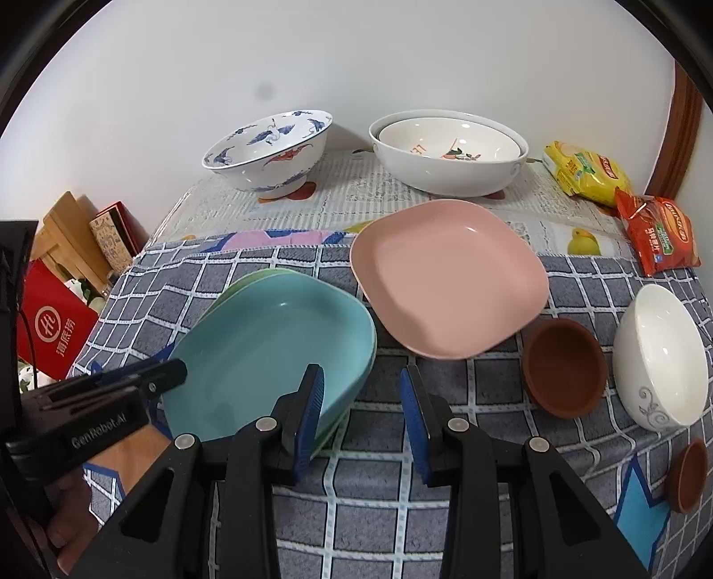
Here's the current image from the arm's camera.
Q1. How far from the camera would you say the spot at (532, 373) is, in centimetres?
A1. approx. 15.1 cm

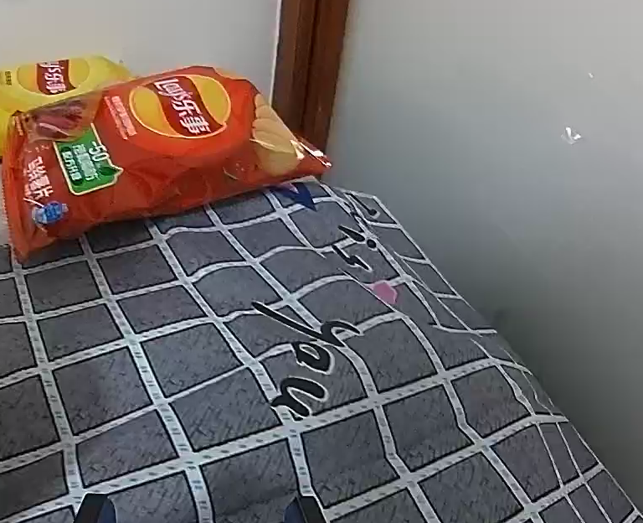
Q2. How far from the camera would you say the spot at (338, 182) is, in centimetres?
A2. approx. 58.8 cm

